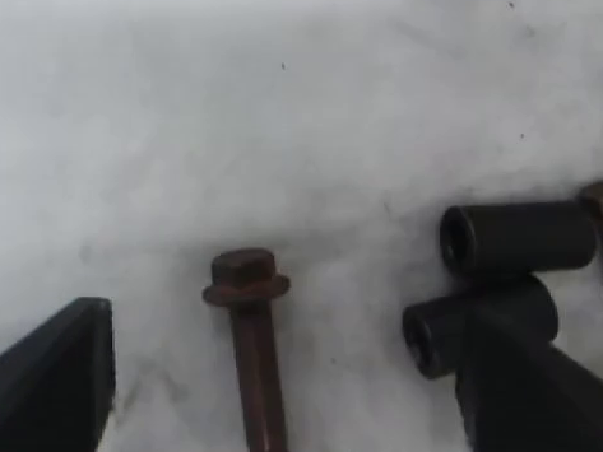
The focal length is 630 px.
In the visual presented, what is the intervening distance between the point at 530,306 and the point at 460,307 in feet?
0.057

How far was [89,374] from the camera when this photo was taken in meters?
0.106

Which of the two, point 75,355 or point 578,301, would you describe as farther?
point 578,301

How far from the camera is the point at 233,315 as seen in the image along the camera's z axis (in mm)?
145

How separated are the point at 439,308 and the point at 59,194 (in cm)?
9.3

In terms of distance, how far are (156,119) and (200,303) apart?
4.7cm

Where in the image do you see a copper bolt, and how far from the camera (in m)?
[255,388], 0.148 m

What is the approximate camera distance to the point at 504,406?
10.3 cm

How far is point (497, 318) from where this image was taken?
0.110 meters

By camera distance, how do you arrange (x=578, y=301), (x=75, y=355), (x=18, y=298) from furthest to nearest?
1. (x=578, y=301)
2. (x=18, y=298)
3. (x=75, y=355)

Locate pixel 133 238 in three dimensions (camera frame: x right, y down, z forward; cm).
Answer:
(-4.1, 0.3, 15.4)

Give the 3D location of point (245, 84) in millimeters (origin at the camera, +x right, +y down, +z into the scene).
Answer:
(-14, -36, 156)

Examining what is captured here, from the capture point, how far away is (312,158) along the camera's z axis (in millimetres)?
161

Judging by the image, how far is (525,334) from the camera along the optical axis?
0.347 feet

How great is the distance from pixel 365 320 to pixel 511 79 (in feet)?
0.249

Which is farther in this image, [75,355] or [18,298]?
[18,298]

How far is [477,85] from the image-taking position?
0.553 feet

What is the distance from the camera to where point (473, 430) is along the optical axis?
0.117 meters
